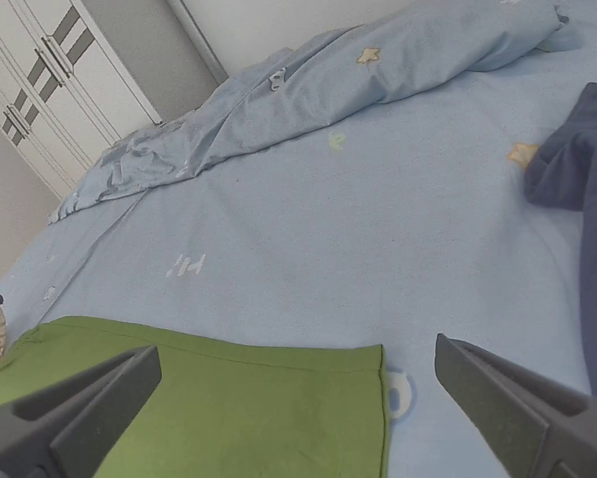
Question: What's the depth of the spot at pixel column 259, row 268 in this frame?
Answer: The spot at pixel column 259, row 268 appears at a camera distance of 25.4 cm.

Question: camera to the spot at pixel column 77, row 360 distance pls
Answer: The camera sees the spot at pixel column 77, row 360 at a depth of 25.7 cm.

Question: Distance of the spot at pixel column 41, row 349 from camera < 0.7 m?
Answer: yes

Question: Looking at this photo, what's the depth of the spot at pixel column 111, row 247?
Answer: From the lens, the spot at pixel column 111, row 247 is about 45.7 cm away.

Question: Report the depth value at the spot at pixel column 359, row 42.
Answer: The z-distance from the camera to the spot at pixel column 359, row 42 is 39.0 cm.

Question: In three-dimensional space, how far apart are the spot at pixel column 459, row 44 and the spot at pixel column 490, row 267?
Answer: The 3D distance between the spot at pixel column 459, row 44 and the spot at pixel column 490, row 267 comes to 30.3 cm.

